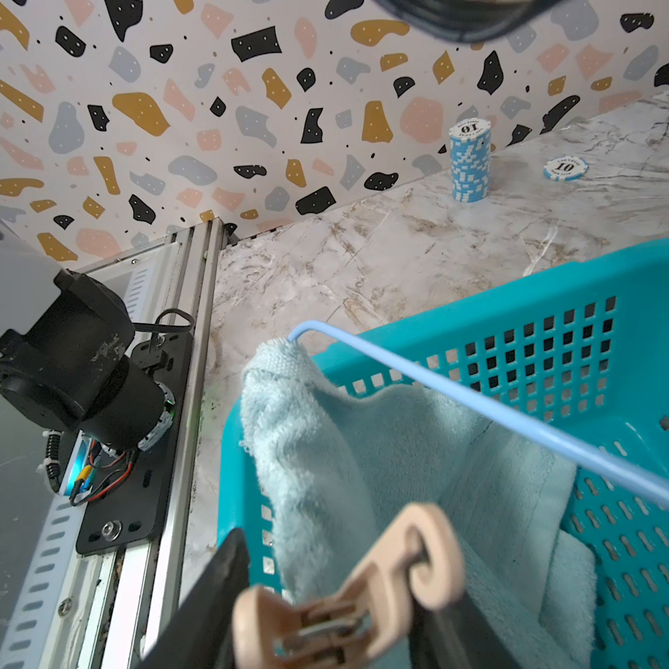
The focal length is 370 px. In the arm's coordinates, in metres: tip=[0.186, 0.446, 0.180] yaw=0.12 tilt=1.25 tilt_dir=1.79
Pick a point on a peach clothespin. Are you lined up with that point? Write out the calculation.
Peach clothespin: at (378, 579)
Spot straight below the gripper: (404, 641)
Offset right in the image ≈ 0.016 m, after correcting for the viewing angle (in raw pixels, the point is left of the landing spot)
Offset up in the image ≈ -0.013 m, after correcting for the viewing angle (in raw pixels, the point is above the landing spot)
Image right, in the arm's axes = (cos(yaw), sin(yaw)) = (cos(0.12), sin(0.12)) = (0.993, 0.120)
Image up, in the arm's axes = (-sin(yaw), cos(yaw)) = (-0.120, 0.993)
Move = offset right × image right + offset up × image up = 0.016 × (0.993, 0.120) + (-0.013) × (-0.120, 0.993) = (0.017, -0.011) m
New position = tip + move = (0.186, 0.446) + (0.017, -0.011) = (0.203, 0.435) m
Length of the move = √(0.017² + (-0.011)²) = 0.02025 m
Lined up (within 0.02 m)? 0.02025 ≥ 0.02, so no
